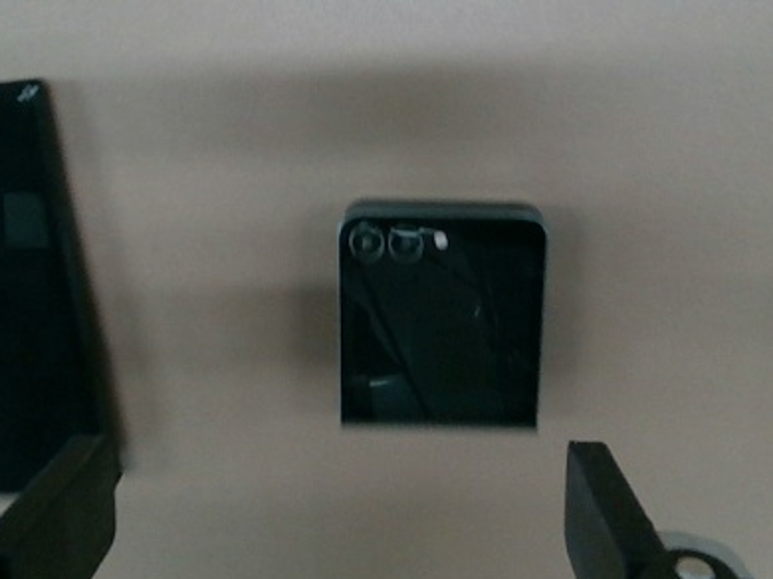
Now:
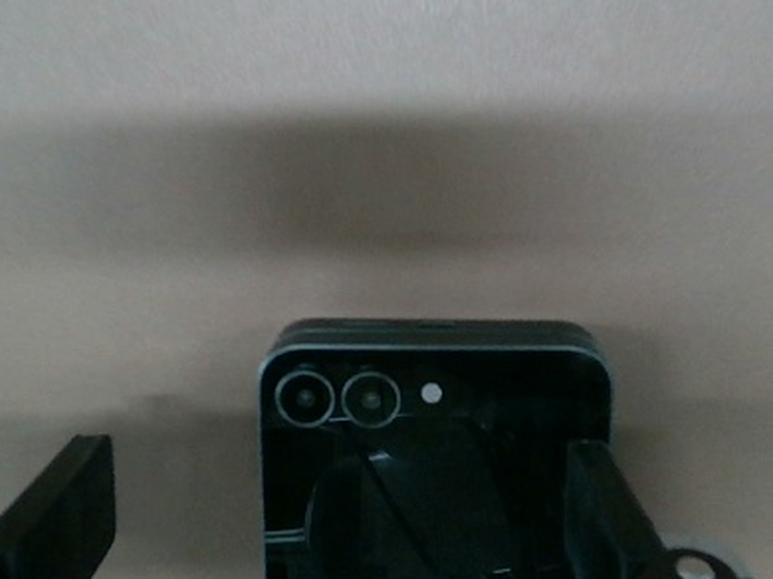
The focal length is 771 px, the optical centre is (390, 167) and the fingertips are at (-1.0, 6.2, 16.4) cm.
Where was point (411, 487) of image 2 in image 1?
[431, 294]
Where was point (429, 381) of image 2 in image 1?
[440, 235]
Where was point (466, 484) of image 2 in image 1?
[464, 293]
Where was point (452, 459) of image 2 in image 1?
[456, 277]
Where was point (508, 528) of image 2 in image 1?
[486, 322]
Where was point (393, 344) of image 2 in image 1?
[417, 214]
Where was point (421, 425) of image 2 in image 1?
[435, 261]
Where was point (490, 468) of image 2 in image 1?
[479, 284]
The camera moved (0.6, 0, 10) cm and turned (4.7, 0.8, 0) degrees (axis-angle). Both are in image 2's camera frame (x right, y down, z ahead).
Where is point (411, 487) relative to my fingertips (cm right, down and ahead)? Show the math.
Match in image 1: (431, 294)
Lens distortion: small
Without the rotation = (431, 294) rotated by (-4.7, -0.8, 0) degrees = (421, 360)
Disparity in y = 360 - 487 = -127 px
Pixels from centre = 360 - 167 = 193 px
Depth = (focal length * move down - pixels from centre * move ahead) / disparity = (771 * 0 - 193 * 10) / (-127) = (0 - 1930) / (-127) = -1930 / (-127) = 15.2 cm
Right of the camera = (x - centre x) * depth / focal length = (411 - 390) * 15.2 / 771 = 0.4 cm
Down from the camera = (y - centre y) * depth / focal length = (487 - 167) * 15.2 / 771 = 6.3 cm
From the fingertips = (right, down, depth) - fingertips = (0.4, 6.3, 15.2) - (-1.0, 6.2, 16.4) = (1.4, 0.1, -1.2) cm
Would closing now pinch that exact spot? yes
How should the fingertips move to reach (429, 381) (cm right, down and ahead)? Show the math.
Match in image 1: (440, 235)
Lens distortion: small
Without the rotation = (440, 235) rotated by (-4.7, -0.8, 0) degrees = (430, 299)
Disparity in y = 299 - 381 = -82 px
Pixels from centre = 299 - 167 = 132 px
Depth = (focal length * move down - pixels from centre * move ahead) / disparity = (771 * 0 - 132 * 10) / (-82) = (0 - 1320) / (-82) = -1320 / (-82) = 16.1 cm
Right of the camera = (x - centre x) * depth / focal length = (429 - 390) * 16.1 / 771 = 0.8 cm
Down from the camera = (y - centre y) * depth / focal length = (381 - 167) * 16.1 / 771 = 4.5 cm
From the fingertips = (right, down, depth) - fingertips = (0.8, 4.5, 16.1) - (-1.0, 6.2, 16.4) = (1.8, -1.7, -0.3) cm
Would closing now pinch that exact spot? maybe
